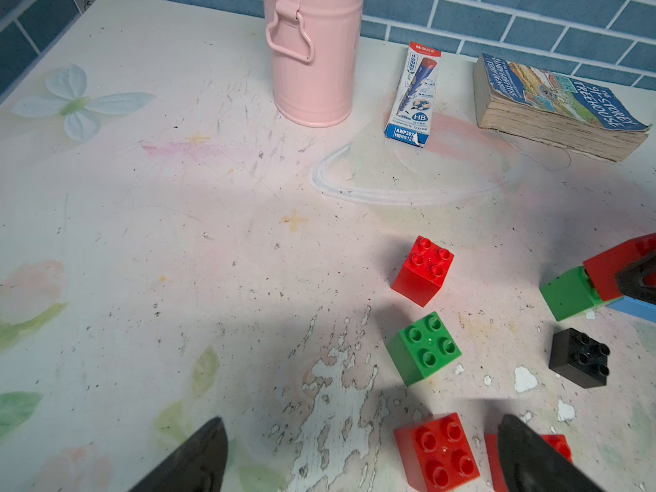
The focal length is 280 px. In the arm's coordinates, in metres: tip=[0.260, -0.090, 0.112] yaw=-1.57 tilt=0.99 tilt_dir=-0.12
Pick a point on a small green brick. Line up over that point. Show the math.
Small green brick: at (424, 349)
Spot straight below the gripper: (333, 424)
Error right in the picture ≈ 0.053 m
Error up in the picture ≈ 0.039 m
Picture right, in the arm's axes = (cos(yaw), sin(yaw)) = (cos(-1.57), sin(-1.57)) = (0.001, -1.000)
Picture up, in the arm's axes = (-sin(yaw), cos(yaw)) = (1.000, 0.001)
Move = error right * picture right + error up * picture up = 0.053 * (0.001, -1.000) + 0.039 * (1.000, 0.001) = (0.039, -0.053) m
Goal = tip + move = (0.260, -0.090) + (0.039, -0.053) = (0.299, -0.143) m
Length of the move = sqrt(0.039^2 + (-0.053)^2) = 0.066 m
Lined up before the move (within 0.02 m)? 0.066 >= 0.02, so no
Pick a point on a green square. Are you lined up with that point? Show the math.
Green square: at (571, 296)
Spot straight below the gripper: (333, 424)
Error right in the picture ≈ 0.192 m
Error up in the picture ≈ 0.087 m
Picture right, in the arm's axes = (cos(yaw), sin(yaw)) = (cos(-1.57), sin(-1.57)) = (0.001, -1.000)
Picture up, in the arm's axes = (-sin(yaw), cos(yaw)) = (1.000, 0.001)
Move = error right * picture right + error up * picture up = 0.192 * (0.001, -1.000) + 0.087 * (1.000, 0.001) = (0.087, -0.192) m
Goal = tip + move = (0.260, -0.090) + (0.087, -0.192) = (0.347, -0.282) m
Length of the move = sqrt(0.087^2 + (-0.192)^2) = 0.211 m
Lined up (within 0.02 m)? 0.211 >= 0.02, so no
